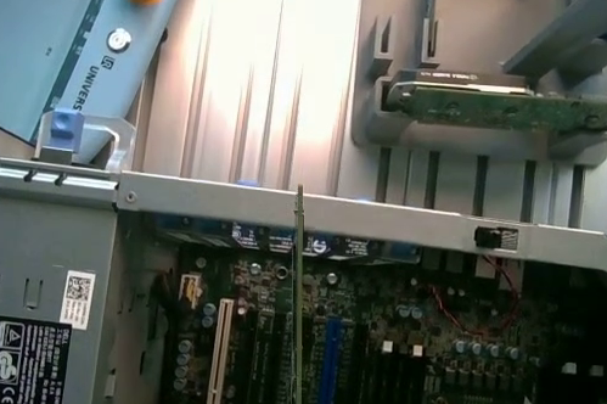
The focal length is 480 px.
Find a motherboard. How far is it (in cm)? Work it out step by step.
Position in the image: (428, 351)
Edges: (167, 353), (538, 387)
Apparent size = √((538 - 167)² + (387 - 353)²) = 373 px
Physical size ≈ 28.2 cm
Depth = focal length × physical size / apparent size = 480 × 28.2 / 373 = 36.3 cm
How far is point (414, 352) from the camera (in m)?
0.345
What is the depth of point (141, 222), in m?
0.257
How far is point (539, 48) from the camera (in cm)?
33.5
